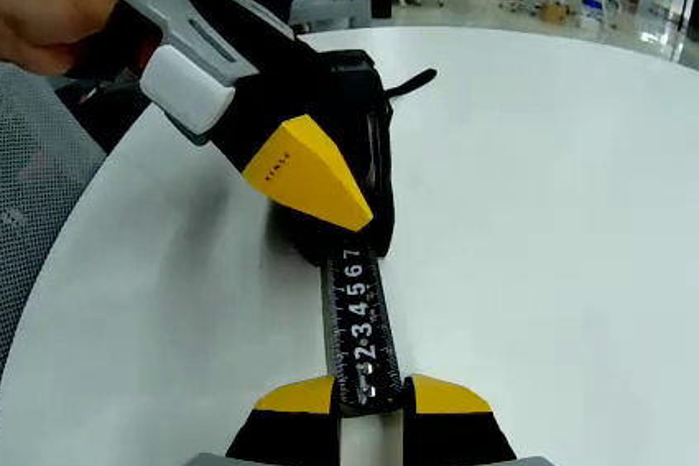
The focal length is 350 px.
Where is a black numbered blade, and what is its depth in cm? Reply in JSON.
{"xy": [361, 344], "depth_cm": 11.9}
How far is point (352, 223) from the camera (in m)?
0.133
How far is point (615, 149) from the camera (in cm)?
24.8
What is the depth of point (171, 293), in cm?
15.7
